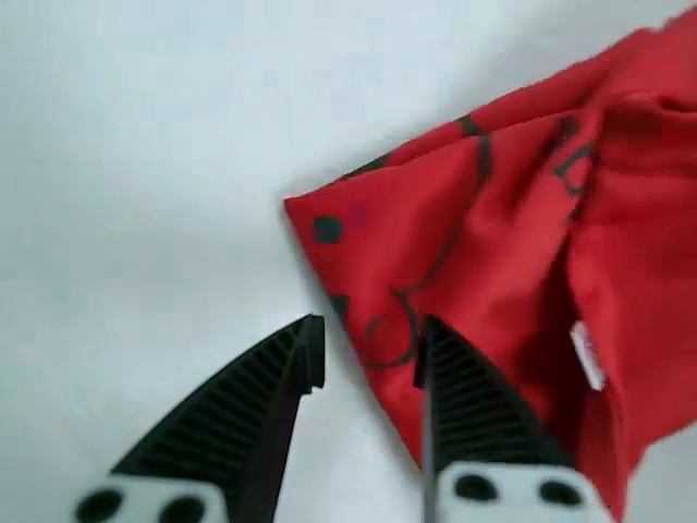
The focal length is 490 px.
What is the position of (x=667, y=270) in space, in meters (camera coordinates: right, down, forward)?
(0.104, 0.005, 0.157)

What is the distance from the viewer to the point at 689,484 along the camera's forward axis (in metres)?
0.173

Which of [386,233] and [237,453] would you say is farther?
[386,233]

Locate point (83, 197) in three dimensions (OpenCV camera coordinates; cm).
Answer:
(-8.4, -1.9, 16.5)

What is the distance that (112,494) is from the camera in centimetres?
7.4

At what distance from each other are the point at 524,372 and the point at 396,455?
2.23 inches

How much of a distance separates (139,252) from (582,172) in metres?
0.143

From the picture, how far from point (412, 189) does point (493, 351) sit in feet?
0.196

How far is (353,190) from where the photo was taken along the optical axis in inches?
6.15

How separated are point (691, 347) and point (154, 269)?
0.176 meters

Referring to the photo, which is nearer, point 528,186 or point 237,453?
point 237,453

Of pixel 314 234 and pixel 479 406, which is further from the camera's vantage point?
pixel 314 234

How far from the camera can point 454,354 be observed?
0.111 m

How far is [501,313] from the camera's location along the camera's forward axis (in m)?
0.158

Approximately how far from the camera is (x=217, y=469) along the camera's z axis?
0.271ft

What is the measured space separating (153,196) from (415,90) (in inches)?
3.56

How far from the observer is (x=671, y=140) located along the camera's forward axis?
142mm

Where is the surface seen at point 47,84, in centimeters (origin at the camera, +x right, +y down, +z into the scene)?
(-9.1, -5.3, 15.5)

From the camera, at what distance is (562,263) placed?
15.7cm

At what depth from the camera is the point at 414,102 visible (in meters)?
0.150

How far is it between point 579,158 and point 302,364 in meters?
0.101
